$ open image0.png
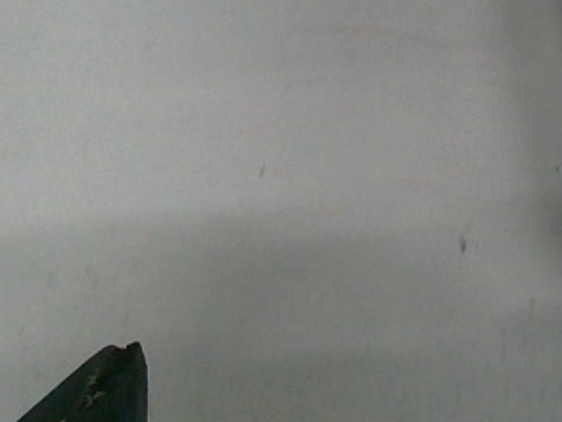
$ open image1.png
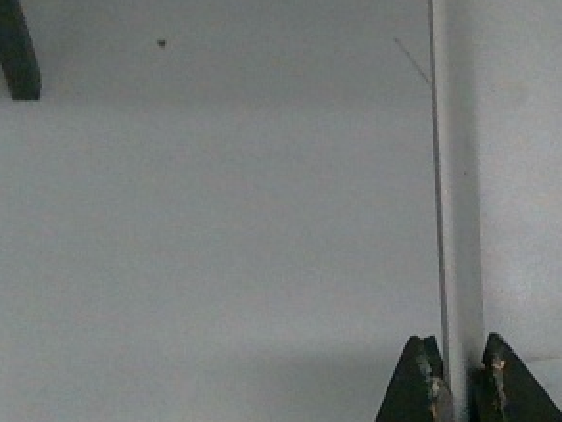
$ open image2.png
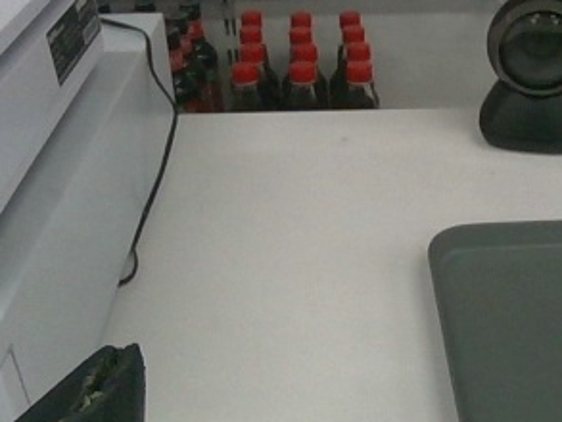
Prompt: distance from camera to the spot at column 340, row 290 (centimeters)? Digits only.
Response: 51.3

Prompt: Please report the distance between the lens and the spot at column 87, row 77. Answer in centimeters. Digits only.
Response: 55.7

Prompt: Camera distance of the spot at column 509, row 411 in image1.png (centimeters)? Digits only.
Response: 8.0

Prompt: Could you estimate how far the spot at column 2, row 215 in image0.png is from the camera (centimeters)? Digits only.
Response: 17.3

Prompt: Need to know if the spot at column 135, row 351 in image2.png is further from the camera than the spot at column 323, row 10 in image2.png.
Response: no

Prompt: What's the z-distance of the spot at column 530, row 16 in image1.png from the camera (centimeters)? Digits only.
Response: 11.2

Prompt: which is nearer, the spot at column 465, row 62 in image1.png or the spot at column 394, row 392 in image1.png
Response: spot at column 394, row 392 in image1.png

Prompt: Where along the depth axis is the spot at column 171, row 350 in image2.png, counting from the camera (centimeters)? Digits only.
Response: 47.5

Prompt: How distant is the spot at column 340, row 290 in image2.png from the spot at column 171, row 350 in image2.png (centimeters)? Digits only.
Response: 11.4

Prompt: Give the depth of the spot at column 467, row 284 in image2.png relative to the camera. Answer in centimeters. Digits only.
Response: 49.8

